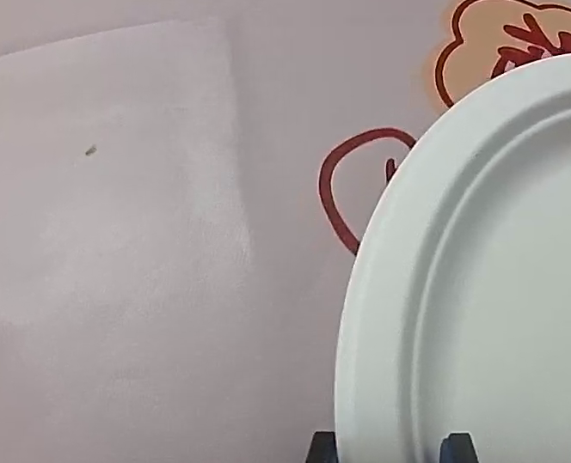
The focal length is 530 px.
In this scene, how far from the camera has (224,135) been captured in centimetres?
14.9

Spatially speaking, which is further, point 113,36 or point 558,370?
point 113,36

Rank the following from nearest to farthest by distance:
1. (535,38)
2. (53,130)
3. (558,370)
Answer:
(558,370)
(53,130)
(535,38)

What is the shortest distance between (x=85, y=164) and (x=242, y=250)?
0.176 ft

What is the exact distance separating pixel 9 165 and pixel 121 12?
63 millimetres

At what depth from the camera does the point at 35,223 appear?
0.456 ft

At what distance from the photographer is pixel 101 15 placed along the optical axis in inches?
6.49

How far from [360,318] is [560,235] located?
67 mm

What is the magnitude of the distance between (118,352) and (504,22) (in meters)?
0.167

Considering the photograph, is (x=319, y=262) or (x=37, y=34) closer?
(x=319, y=262)

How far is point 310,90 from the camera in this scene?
0.510 feet

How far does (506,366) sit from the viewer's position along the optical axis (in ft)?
0.410

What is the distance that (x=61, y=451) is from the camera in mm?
119

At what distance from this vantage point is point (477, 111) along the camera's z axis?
137 mm

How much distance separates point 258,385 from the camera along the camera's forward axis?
4.97 inches

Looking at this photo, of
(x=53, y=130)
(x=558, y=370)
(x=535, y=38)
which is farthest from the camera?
(x=535, y=38)

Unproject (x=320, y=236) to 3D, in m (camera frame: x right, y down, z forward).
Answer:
(0.009, 0.001, 0.140)

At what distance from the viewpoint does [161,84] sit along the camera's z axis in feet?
0.508

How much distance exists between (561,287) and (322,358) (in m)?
0.070

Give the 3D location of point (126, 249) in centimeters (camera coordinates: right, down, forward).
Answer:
(-4.2, 0.4, 13.7)

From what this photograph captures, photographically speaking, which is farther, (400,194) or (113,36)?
(113,36)

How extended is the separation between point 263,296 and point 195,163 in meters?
0.042

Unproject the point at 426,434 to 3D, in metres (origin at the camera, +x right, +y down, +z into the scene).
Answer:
(0.033, 0.048, 0.117)
